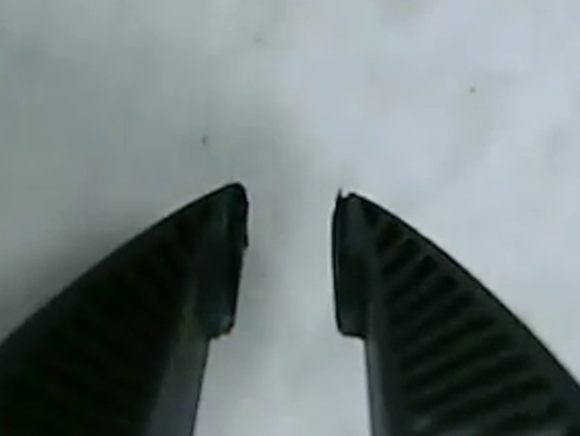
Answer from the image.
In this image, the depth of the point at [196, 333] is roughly 4.5 in.
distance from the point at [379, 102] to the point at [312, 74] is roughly 0.4 in
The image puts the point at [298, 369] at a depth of 5.5 in.
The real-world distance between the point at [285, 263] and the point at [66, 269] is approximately 1.2 in.
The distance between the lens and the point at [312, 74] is 5.3 in.
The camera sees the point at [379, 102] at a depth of 5.4 in.
